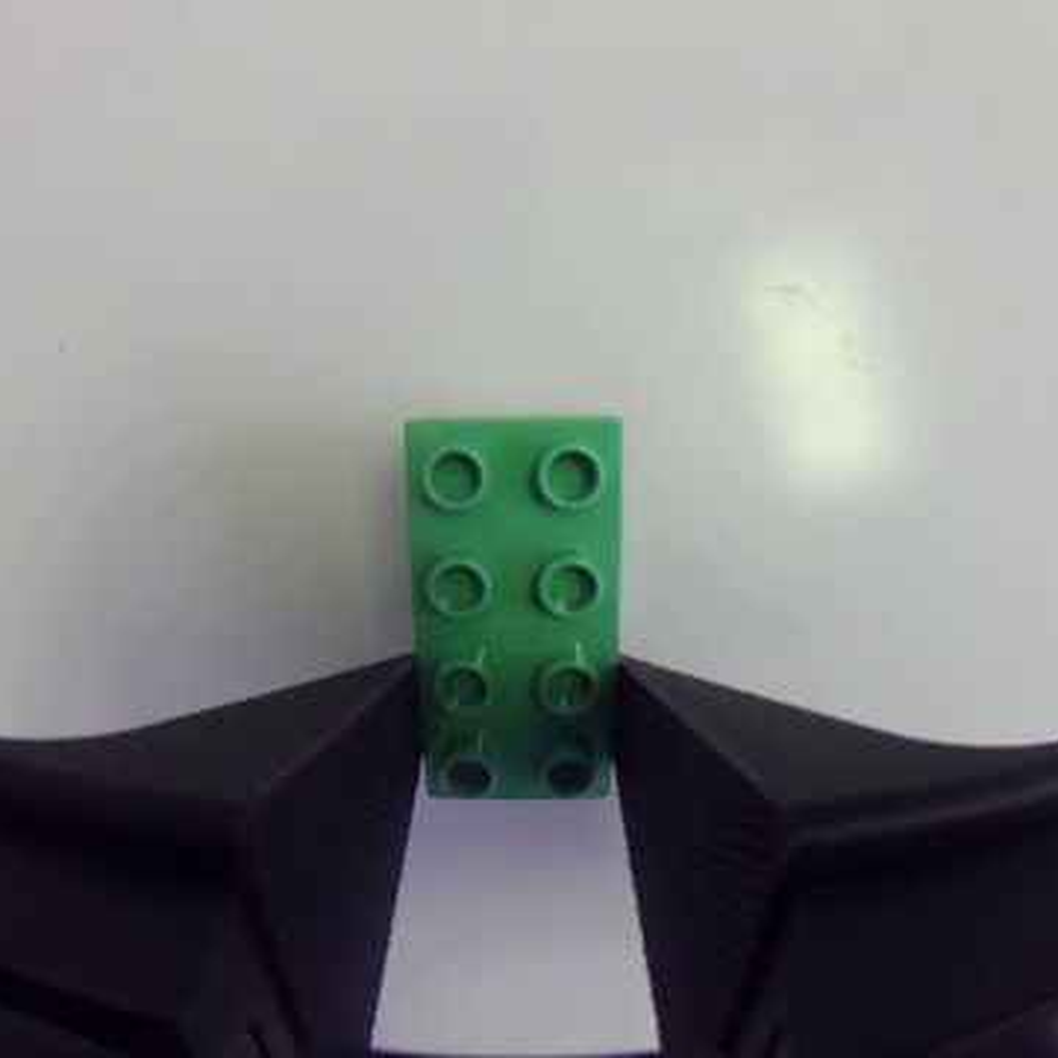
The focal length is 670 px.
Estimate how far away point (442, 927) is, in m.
0.13
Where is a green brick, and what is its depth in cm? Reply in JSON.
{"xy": [515, 495], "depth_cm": 10.4}
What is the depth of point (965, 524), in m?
0.12
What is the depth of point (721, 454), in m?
0.13
